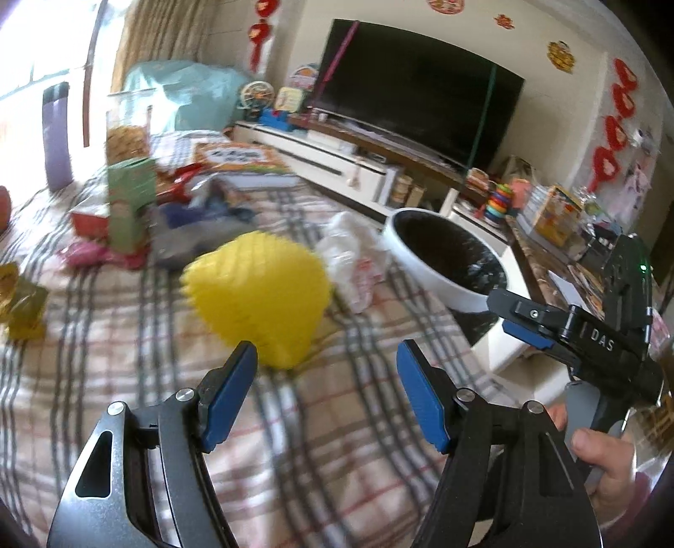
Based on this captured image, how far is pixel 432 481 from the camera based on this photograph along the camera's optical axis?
0.125m

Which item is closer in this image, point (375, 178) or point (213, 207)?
point (213, 207)

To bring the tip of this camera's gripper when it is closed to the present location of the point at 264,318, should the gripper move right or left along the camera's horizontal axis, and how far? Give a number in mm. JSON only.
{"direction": "left", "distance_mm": 33}

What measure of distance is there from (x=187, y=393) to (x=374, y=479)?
127mm

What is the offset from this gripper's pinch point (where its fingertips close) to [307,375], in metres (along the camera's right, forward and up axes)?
(-0.011, 0.031, -0.029)

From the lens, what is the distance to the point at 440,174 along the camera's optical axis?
1198 mm

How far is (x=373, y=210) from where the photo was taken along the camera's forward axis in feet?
4.811

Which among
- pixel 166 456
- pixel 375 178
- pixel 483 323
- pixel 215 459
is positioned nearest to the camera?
pixel 166 456

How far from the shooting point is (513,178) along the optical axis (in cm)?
115.5

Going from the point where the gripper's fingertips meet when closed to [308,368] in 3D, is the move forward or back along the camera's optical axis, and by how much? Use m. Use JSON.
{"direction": "forward", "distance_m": 0.035}

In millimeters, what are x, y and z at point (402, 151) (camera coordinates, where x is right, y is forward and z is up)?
(434, 1280, 698)

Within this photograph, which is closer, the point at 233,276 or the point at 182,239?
the point at 233,276

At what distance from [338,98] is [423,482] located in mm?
1775

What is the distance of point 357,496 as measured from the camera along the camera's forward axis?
11.3 centimetres

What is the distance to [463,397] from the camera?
0.070 meters

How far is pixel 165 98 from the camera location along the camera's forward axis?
3.835 feet

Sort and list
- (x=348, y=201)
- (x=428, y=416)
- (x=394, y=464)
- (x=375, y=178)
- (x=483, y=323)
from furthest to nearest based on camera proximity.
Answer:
(x=348, y=201) → (x=375, y=178) → (x=483, y=323) → (x=394, y=464) → (x=428, y=416)

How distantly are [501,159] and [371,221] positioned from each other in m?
0.956

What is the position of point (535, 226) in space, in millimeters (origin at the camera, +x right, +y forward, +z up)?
(804, 734, 196)

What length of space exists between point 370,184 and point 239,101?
1155 millimetres

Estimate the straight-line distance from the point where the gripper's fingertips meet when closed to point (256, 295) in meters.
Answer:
0.045

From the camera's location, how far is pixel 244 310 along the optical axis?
134mm

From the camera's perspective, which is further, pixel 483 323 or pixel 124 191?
pixel 483 323

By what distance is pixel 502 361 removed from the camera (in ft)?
2.139

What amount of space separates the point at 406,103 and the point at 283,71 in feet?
3.552

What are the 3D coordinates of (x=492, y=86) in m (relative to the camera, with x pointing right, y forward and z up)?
(0.902, 0.882, 1.024)

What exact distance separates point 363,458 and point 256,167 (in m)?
0.390
